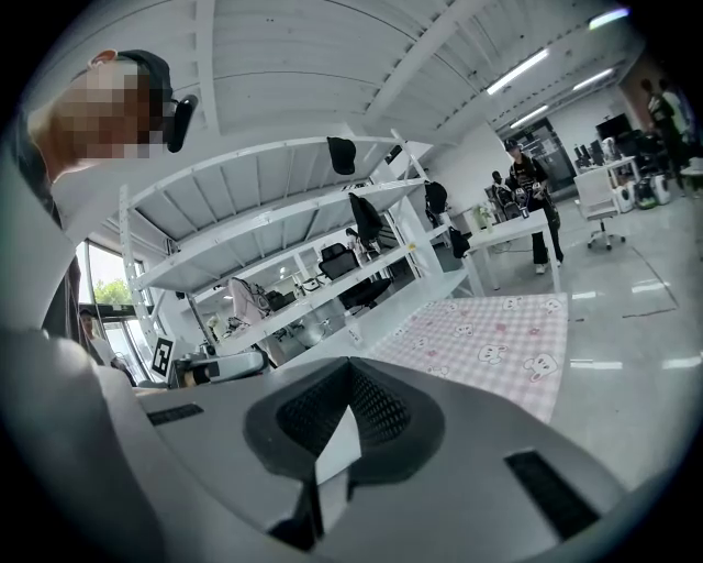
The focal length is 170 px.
Which one's further back, the surface at (x=337, y=185) or the surface at (x=346, y=168)? Reply in plain English.
In this photo, of the surface at (x=337, y=185) and the surface at (x=346, y=168), the more distant one is the surface at (x=337, y=185).
What is the direct line distance between the surface at (x=227, y=240) and the surface at (x=346, y=168)? [cm] Reply in plain English.
As the crow flies, the surface at (x=227, y=240) to the surface at (x=346, y=168) is 72.2 centimetres.
Relative to the camera, is the surface at (x=227, y=240) farther off than the surface at (x=204, y=280)? (yes/no)
no
Distance, the surface at (x=337, y=185) to the surface at (x=204, y=280)? [cm] Reply in plain English.
The vector from the surface at (x=337, y=185) to the surface at (x=204, y=280) has a length of 138.9 centimetres.
